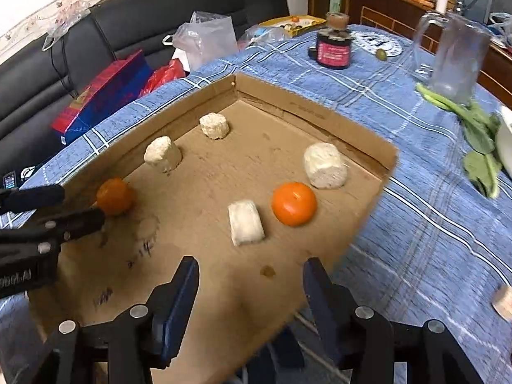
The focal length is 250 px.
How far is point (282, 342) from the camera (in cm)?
14.6
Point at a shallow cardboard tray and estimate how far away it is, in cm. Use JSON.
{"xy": [178, 216], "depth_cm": 20.4}
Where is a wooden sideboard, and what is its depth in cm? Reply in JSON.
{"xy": [392, 13], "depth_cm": 69.4}
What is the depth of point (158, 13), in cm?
79.4
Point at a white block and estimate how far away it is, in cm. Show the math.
Pixel: (162, 154)
Opposite edges: (152, 165), (174, 143)
Span in the image = sqrt((174 - 152)**2 + (165 - 143)**2) = 31 px
True span ~ 2.9 cm
Depth = focal length * true span / span in the image = 250 * 2.9 / 31 = 23.4 cm
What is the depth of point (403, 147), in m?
0.228
